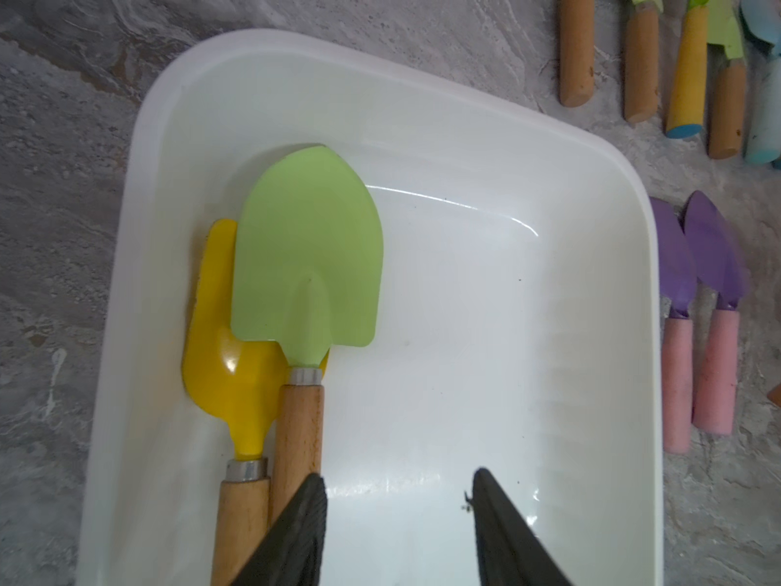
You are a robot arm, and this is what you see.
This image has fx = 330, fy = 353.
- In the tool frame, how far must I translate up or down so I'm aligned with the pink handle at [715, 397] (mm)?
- 110 millimetres down
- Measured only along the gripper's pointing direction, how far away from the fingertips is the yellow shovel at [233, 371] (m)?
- 0.055 metres
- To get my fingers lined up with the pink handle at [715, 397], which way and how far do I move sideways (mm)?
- 272 millimetres right
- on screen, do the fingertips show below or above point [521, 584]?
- above
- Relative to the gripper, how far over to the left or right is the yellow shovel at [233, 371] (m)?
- 0.074 metres left
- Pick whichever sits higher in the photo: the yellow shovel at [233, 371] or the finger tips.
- the yellow shovel at [233, 371]
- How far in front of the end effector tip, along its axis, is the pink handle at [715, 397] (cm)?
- 15.3 centimetres
